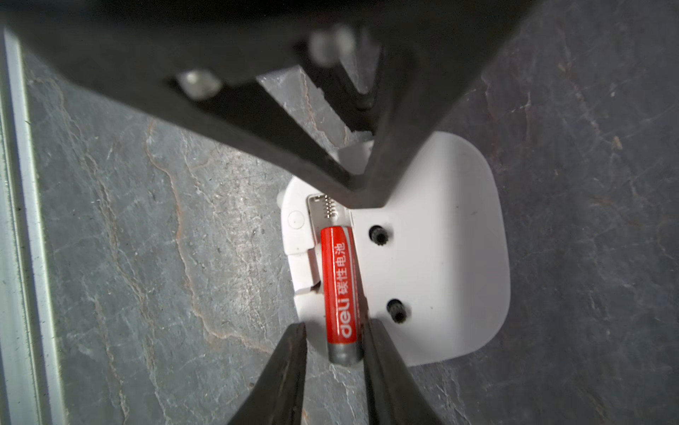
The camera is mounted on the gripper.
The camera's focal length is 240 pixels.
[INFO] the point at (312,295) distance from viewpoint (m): 0.103
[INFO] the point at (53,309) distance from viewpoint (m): 0.149
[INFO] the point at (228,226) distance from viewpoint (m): 0.139
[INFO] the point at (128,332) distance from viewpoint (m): 0.147
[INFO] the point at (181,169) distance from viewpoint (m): 0.139
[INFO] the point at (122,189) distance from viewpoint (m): 0.142
